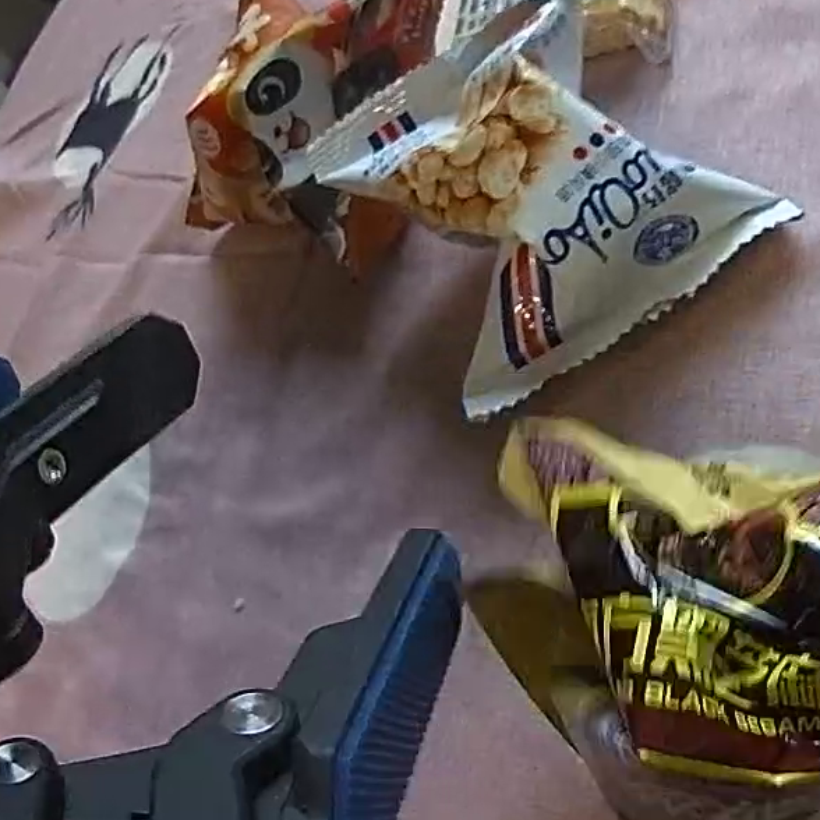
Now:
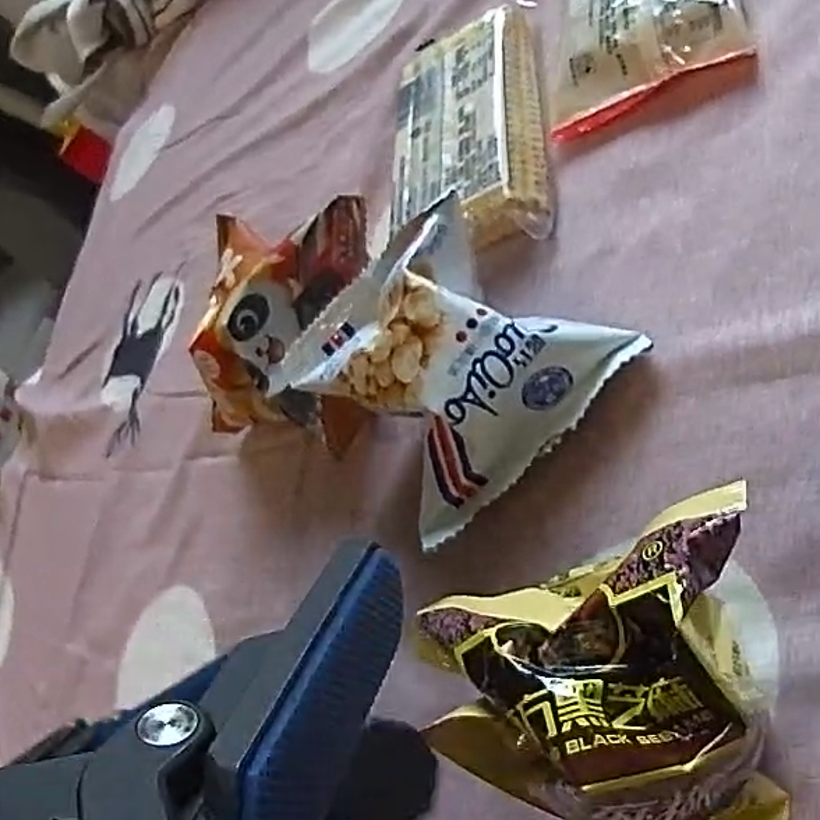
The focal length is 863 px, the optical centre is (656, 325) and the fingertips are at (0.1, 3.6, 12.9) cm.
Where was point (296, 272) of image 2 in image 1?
[345, 42]
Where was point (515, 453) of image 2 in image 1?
[608, 313]
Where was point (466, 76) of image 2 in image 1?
out of view
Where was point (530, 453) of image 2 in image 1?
[630, 317]
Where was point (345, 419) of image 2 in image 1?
[375, 232]
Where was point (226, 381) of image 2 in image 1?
[224, 163]
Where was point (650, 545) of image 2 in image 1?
out of view
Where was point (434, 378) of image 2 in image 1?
[537, 198]
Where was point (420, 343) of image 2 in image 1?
[524, 151]
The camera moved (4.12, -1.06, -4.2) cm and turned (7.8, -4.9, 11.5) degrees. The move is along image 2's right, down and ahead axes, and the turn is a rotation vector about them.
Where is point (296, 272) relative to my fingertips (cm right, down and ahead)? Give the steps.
In image 1: (345, 42)
Lens distortion: large, but it mostly cancels out here
Corrected for the turn = (345, 42) rotated by (-7.8, 4.9, -11.5) degrees = (398, 228)
Disparity in x = 398 - 296 = 102 px
Pixels from centre = 398 - 656 = -258 px
Depth = (focal length * move right - pixels from centre * move ahead) / disparity = (863 * 4.12 - (-258) * (-4.2)) / 102 = (3555.56 - 1083.6) / 102 = 2471.96 / 102 = 24.2 cm
Right of the camera ~ -10.8 cm
Down from the camera ~ -1.6 cm
Offset = (right, down, depth) - fingertips = (-10.8, -1.6, 24.2) - (0.1, 3.6, 12.9) = (-10.9, -5.2, 11.3) cm
Would the fingertips close on that exact spot? no
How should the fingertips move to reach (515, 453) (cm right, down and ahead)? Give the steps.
In image 1: (608, 313)
Lens distortion: small
Corrected for the turn = (608, 313) rotated by (-7.8, 4.9, -11.5) degrees = (692, 433)
Disparity in x = 692 - 515 = 177 px
Pixels from centre = 692 - 656 = 36 px
Depth = (focal length * move right - pixels from centre * move ahead) / disparity = (863 * 4.12 - 36 * (-4.2)) / 177 = (3555.56 - (-151.2)) / 177 = 3706.76 / 177 = 20.9 cm
Right of the camera = (x - centre x) * depth / focal length = (515 - 656) * 20.9 / 863 = -3.4 cm
Down from the camera = (y - centre y) * depth / focal length = (453 - 325) * 20.9 / 863 = 3.1 cm
Offset = (right, down, depth) - fingertips = (-3.4, 3.1, 20.9) - (0.1, 3.6, 12.9) = (-3.5, -0.5, 8.0) cm
Would the fingertips close on that exact spot? no
